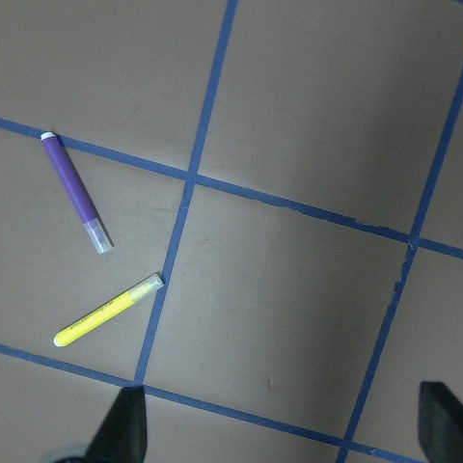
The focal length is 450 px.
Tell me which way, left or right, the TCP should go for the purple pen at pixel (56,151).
left
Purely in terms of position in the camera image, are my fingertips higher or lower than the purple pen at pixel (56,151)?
lower
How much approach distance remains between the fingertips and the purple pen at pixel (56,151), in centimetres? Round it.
30 cm
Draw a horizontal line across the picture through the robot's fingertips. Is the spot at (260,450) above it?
no
